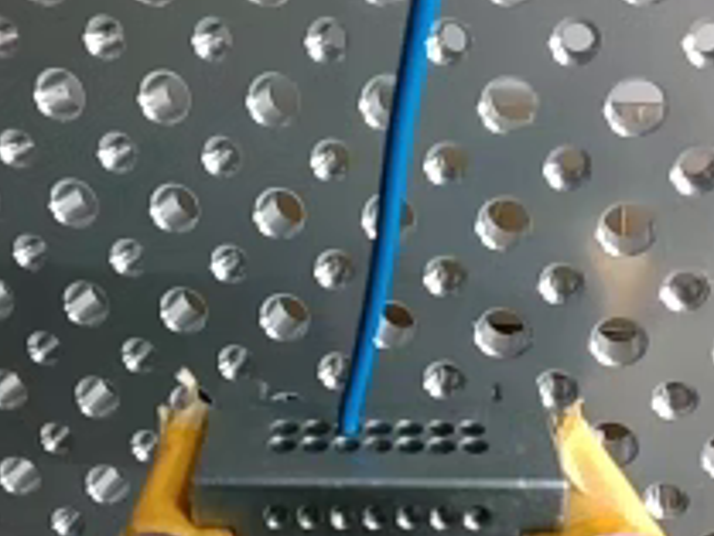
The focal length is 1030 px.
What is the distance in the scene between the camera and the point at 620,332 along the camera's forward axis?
0.181m

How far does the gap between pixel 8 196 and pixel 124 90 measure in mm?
33

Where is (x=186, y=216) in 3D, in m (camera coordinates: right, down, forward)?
(-0.031, -0.009, 0.190)

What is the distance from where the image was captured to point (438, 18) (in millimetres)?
167

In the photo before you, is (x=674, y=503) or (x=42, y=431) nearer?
(x=674, y=503)

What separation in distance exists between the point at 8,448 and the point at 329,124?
100mm

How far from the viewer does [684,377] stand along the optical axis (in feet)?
0.578

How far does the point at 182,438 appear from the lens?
0.417ft

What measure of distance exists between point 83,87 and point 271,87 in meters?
0.035

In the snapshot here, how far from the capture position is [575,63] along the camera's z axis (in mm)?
165

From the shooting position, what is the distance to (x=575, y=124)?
0.167 metres

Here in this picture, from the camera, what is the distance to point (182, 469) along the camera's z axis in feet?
0.403

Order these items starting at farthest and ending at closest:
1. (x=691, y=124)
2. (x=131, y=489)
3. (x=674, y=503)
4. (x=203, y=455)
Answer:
(x=131, y=489), (x=674, y=503), (x=691, y=124), (x=203, y=455)

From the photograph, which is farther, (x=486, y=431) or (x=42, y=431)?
(x=42, y=431)

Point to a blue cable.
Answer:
[397,172]

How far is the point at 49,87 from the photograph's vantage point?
0.188 metres

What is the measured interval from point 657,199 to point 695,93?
0.058 feet

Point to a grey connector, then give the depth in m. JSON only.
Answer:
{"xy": [377, 462], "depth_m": 0.115}

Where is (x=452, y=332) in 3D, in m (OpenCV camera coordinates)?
(0.017, 0.012, 0.184)
